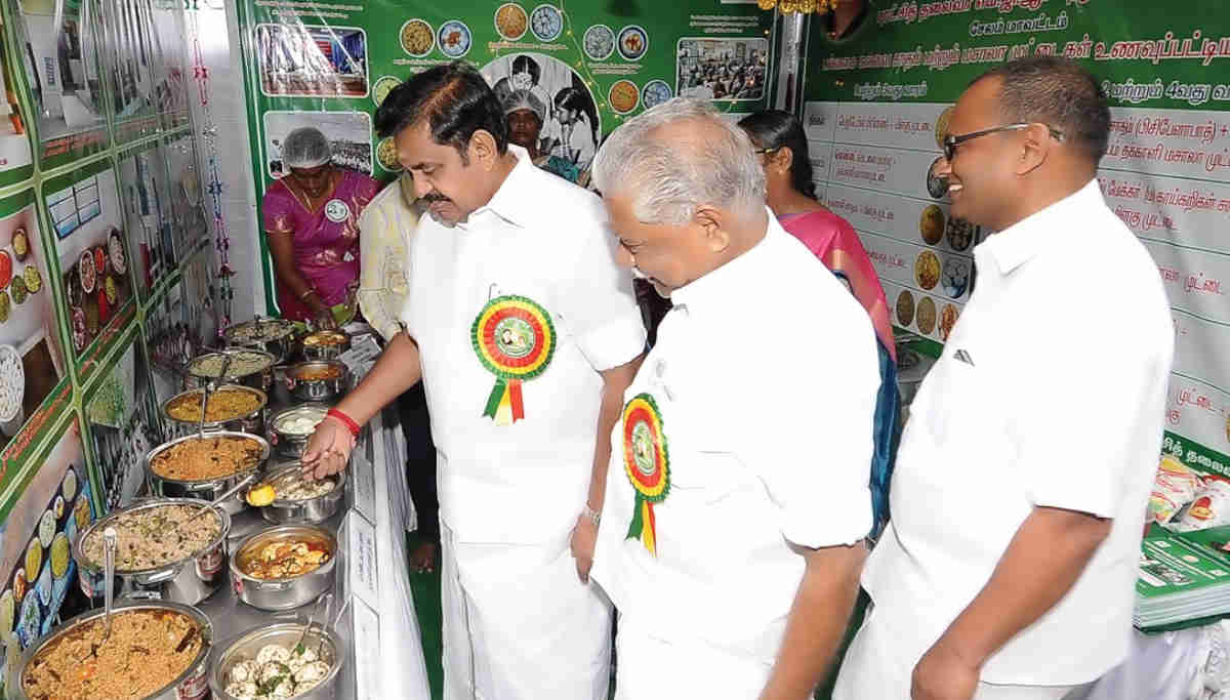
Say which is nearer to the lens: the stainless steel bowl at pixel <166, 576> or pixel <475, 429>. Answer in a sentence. The nearer to the camera, of the stainless steel bowl at pixel <166, 576> and pixel <475, 429>, is the stainless steel bowl at pixel <166, 576>.
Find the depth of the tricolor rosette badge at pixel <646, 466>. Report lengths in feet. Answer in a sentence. The z-distance from the camera to the tricolor rosette badge at pixel <646, 466> is 3.9 ft.
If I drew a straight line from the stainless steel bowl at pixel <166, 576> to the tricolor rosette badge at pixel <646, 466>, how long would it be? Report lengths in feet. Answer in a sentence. The distance from the stainless steel bowl at pixel <166, 576> to the tricolor rosette badge at pixel <646, 466> is 2.3 ft.
